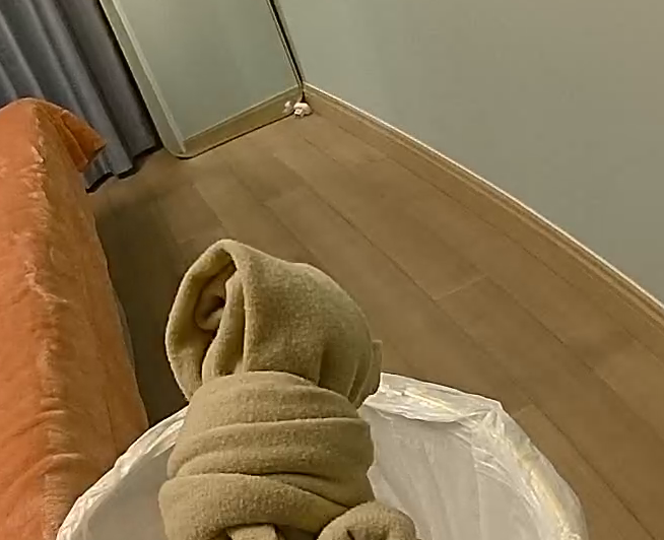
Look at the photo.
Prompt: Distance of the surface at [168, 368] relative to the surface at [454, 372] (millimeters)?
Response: 533mm

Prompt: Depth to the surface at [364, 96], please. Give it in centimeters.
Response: 169.2cm

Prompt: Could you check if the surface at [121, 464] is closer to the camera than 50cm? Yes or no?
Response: yes

